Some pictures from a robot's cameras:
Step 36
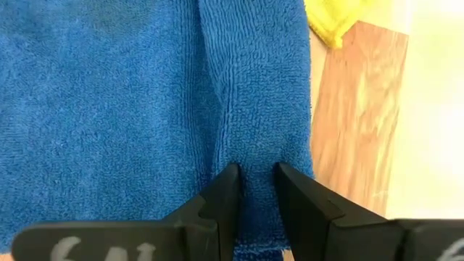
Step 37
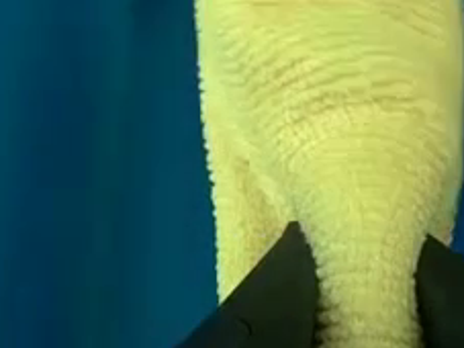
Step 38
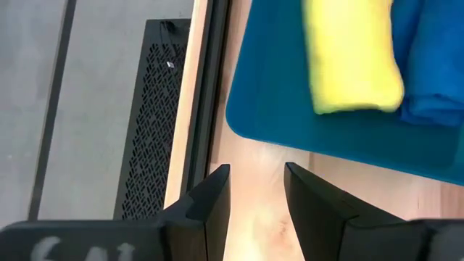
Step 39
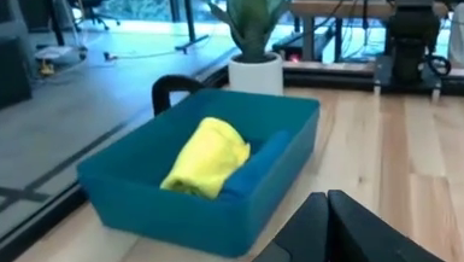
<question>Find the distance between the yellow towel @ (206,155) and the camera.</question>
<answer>45cm</answer>
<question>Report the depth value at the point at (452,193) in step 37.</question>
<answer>10cm</answer>
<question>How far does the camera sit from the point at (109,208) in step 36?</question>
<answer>11cm</answer>
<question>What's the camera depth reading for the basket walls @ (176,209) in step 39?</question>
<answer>36cm</answer>
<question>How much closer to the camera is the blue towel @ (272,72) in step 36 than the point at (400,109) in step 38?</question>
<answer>7cm</answer>
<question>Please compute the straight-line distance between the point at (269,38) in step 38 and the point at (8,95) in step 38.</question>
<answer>197cm</answer>
